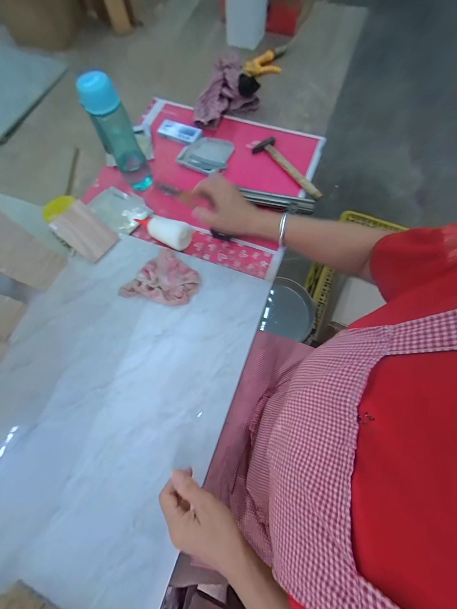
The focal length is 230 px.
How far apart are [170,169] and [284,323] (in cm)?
63.6

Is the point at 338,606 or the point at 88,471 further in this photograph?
the point at 88,471

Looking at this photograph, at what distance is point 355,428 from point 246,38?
1.178 metres

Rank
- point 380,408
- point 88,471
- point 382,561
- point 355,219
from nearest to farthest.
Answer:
point 382,561 → point 380,408 → point 88,471 → point 355,219

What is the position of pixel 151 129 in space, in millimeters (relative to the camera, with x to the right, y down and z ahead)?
(-233, -533, 709)

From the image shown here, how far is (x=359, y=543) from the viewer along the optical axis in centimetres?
15.7

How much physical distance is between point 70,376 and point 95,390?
6.4 centimetres

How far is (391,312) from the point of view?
0.273 meters

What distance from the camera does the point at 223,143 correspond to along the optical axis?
26.66 inches

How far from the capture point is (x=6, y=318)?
47.3 centimetres

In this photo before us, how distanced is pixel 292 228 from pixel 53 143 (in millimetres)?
763

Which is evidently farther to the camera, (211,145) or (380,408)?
(211,145)

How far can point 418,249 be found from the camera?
26.3cm

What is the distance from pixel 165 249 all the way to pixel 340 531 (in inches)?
20.92

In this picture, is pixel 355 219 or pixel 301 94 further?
pixel 355 219

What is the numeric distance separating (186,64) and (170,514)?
176.1 centimetres

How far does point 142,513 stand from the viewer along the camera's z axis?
39.9 cm

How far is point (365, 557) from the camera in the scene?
0.497 feet

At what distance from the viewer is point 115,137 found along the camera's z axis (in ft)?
1.767

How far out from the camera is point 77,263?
1.802 ft

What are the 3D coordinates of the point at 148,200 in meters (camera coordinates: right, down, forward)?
(-0.211, -0.276, 0.615)

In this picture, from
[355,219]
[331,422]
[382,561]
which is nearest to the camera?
[382,561]

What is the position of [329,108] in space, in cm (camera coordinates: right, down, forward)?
(36.8, -71.7, 85.0)
